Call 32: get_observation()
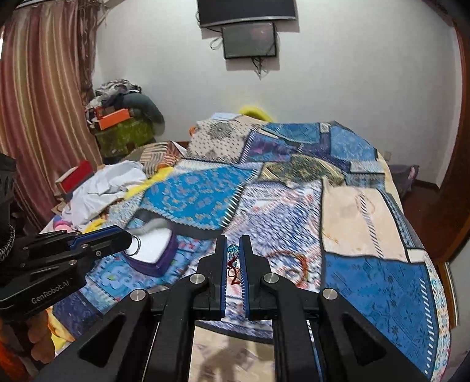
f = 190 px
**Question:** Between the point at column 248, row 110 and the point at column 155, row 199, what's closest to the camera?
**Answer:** the point at column 155, row 199

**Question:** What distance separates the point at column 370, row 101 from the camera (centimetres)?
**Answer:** about 108.6 cm

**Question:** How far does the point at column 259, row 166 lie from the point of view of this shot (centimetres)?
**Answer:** about 53.2 cm

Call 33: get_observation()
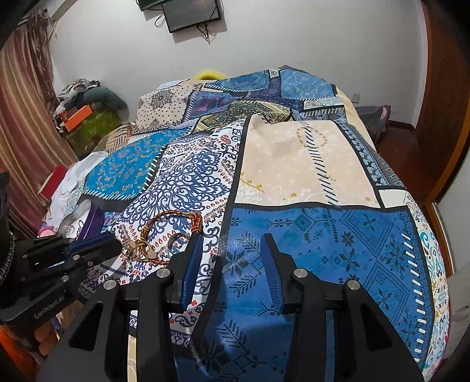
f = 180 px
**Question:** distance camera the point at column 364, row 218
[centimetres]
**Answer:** about 13.8 cm

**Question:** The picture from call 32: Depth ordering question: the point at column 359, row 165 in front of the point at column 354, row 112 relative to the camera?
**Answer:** yep

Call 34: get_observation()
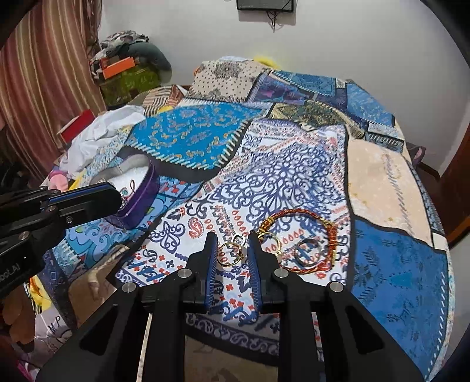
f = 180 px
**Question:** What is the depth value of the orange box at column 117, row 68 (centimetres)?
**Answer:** about 98.2 cm

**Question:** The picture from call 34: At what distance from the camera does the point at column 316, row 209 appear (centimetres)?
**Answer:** about 14.7 cm

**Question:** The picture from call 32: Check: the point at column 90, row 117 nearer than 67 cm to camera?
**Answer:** nope

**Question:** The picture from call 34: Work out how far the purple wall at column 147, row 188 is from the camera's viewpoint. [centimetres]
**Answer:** about 20.0 cm

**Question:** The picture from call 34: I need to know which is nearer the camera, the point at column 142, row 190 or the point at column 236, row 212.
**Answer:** the point at column 236, row 212

